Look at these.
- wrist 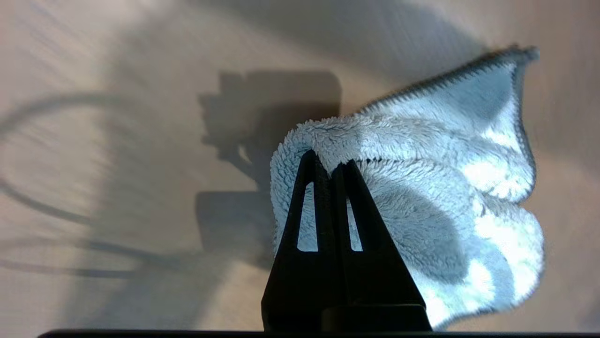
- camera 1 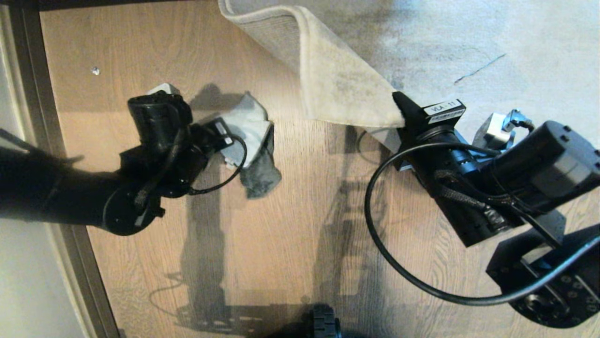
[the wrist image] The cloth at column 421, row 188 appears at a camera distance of 0.155 metres.
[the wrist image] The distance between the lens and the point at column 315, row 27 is 0.127 metres.
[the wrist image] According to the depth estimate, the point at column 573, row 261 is 0.192 metres from the camera.
